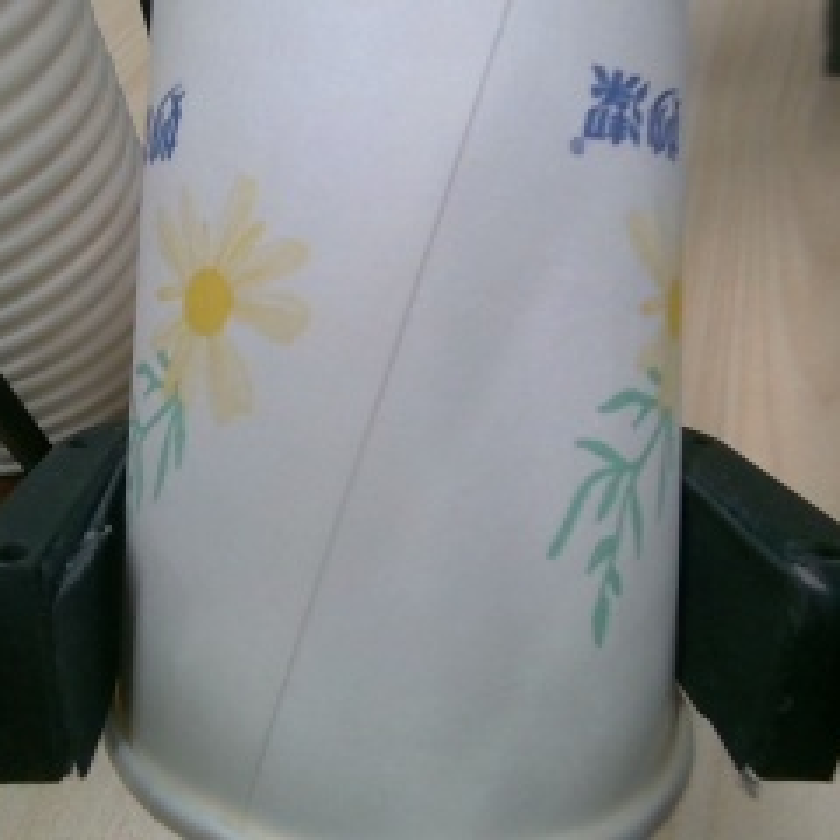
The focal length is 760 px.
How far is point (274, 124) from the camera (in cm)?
5.4
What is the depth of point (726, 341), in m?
0.168
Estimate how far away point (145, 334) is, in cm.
6.5
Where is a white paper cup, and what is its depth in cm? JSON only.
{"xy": [404, 477], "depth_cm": 5.5}
